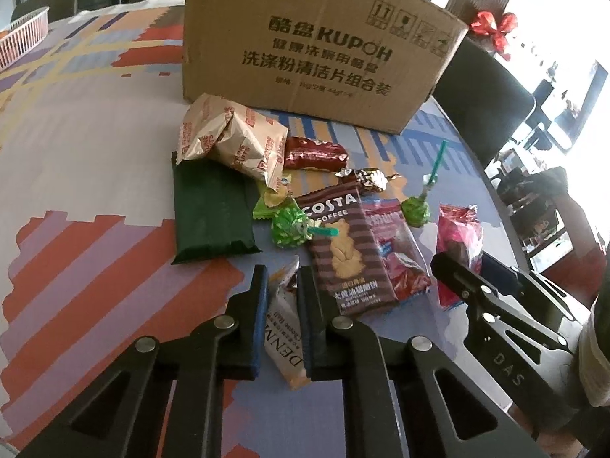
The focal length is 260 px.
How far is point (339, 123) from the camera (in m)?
0.25
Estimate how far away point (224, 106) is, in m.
0.16
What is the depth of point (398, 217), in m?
0.18
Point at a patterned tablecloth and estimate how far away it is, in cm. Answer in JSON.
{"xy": [75, 158], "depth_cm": 16.4}
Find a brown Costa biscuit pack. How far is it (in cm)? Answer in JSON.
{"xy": [344, 254], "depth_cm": 15.3}
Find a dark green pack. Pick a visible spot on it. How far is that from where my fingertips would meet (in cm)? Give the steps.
Where the fingertips would meet: pixel (282, 275), depth ≈ 13.1 cm
Dark green pack: pixel (210, 217), depth ≈ 15.4 cm
Forward = object depth − fingertip depth = 15.4 − 13.1 = 2.3 cm
Right of the fingertips ≈ -4.4 cm
Down from the fingertips ≈ -2.9 cm
Distance = √(forward² + right² + down²) = √(2.3² + (-4.4)² + (-2.9)²) = 5.7 cm
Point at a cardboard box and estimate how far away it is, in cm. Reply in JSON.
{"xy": [307, 35], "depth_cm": 16.7}
